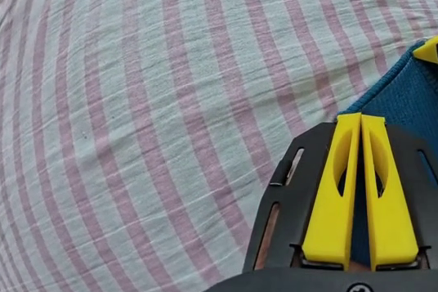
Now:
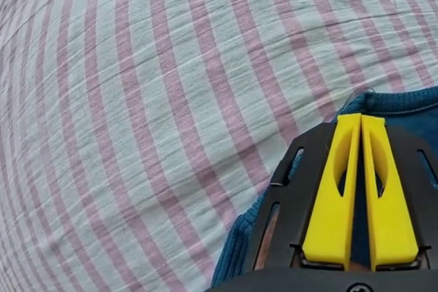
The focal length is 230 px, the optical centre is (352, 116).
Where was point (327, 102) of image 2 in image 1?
[403, 45]
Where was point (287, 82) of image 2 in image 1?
[377, 26]
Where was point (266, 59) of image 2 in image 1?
[363, 8]
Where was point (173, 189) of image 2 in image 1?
[292, 87]
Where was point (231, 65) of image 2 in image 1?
[340, 6]
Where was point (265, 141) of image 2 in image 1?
[366, 62]
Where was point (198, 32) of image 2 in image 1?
out of view
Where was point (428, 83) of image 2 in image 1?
out of view
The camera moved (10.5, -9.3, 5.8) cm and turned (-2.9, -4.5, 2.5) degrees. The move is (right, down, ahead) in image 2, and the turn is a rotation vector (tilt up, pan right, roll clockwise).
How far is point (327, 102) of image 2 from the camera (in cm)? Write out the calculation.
Same point in image 1: (403, 45)
Lens distortion: small
Without the rotation = (403, 45) rotated by (2.9, 4.5, -2.5) degrees = (420, 28)
Disparity in x = 420 - 327 = 93 px
Pixels from centre = 420 - 352 = 68 px
Depth = (focal length × move right - pixels from centre × move ahead) / disparity = (230 × 10.5 - 68 × 5.8) / 93 = (2415 - 394.4) / 93 = 2020.6 / 93 = 21.7 cm
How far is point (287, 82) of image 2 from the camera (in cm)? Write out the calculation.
Same point in image 1: (377, 26)
Lens distortion: small
Without the rotation = (377, 26) rotated by (2.9, 4.5, -2.5) degrees = (392, 10)
Disparity in x = 392 - 287 = 105 px
Pixels from centre = 392 - 352 = 40 px
Depth = (focal length × move right - pixels from centre × move ahead) / disparity = (230 × 10.5 - 40 × 5.8) / 105 = (2415 - 232) / 105 = 2183 / 105 = 20.8 cm
